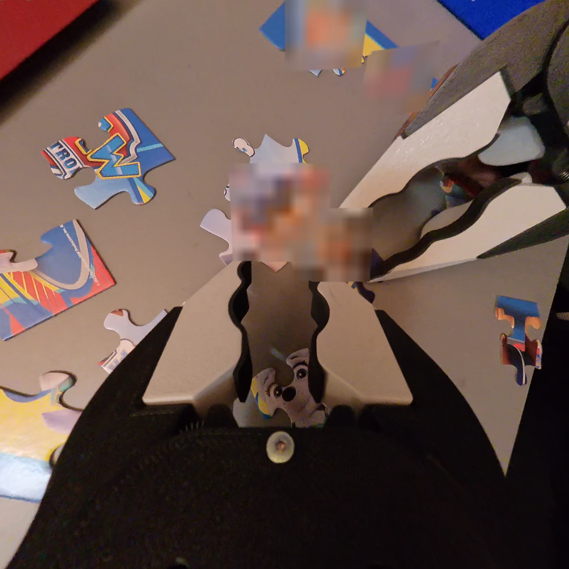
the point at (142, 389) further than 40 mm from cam yep
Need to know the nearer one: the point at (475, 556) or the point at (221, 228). the point at (475, 556)
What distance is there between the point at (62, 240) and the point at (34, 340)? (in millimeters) roughly 55 mm
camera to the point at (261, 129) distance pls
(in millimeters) roughly 177 mm
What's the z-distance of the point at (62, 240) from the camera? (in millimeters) roughly 135 mm
